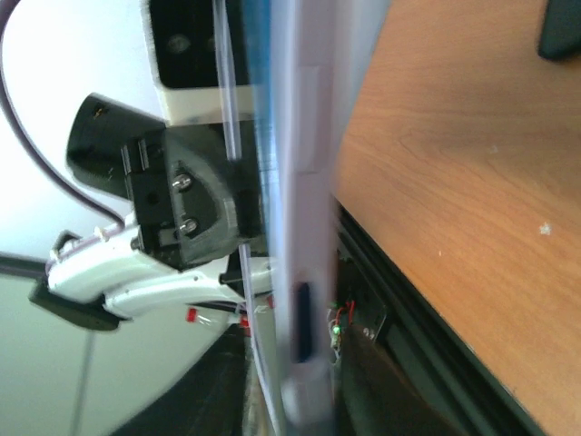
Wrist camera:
the spot at pixel (213, 414) camera depth: 2.4 inches
closest between the spot at pixel (171, 169) and the spot at pixel (417, 18): The spot at pixel (171, 169)
camera-nearest of the spot at pixel (18, 305) and the spot at pixel (548, 283): The spot at pixel (548, 283)
line length the spot at pixel (125, 400) to the spot at pixel (18, 305): 14.2 inches
the spot at pixel (176, 340) range from camera: 34.2 inches
depth reading for the spot at pixel (125, 400): 36.3 inches
spatial distance the spot at pixel (213, 414) to the spot at pixel (176, 340): 35.1 inches
